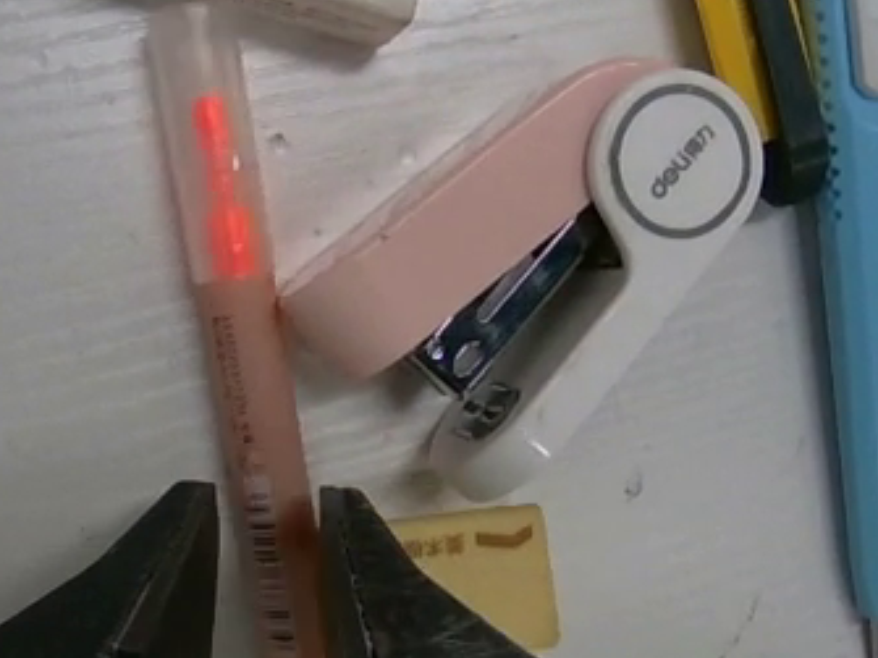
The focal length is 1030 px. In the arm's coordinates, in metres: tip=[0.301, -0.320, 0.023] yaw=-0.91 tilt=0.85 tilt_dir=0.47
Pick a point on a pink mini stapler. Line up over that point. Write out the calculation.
Pink mini stapler: pixel (625, 176)
Going straight down, the gripper lands at: (262, 505)
Error right in the picture: about 0.047 m
Error up in the picture: about 0.046 m
Picture right, in the arm's axes = (cos(yaw), sin(yaw)) = (cos(-0.91), sin(-0.91)) = (0.614, -0.790)
Picture up, in the arm's axes = (-sin(yaw), cos(yaw)) = (0.790, 0.614)
Move = error right * picture right + error up * picture up = 0.047 * (0.614, -0.790) + 0.046 * (0.790, 0.614) = (0.065, -0.009) m
New position = tip + move = (0.301, -0.320) + (0.065, -0.009) = (0.366, -0.329) m
Length of the move = sqrt(0.065^2 + (-0.009)^2) = 0.066 m
Lined up to begin with (within 0.02 m)? 0.066 >= 0.02, so no
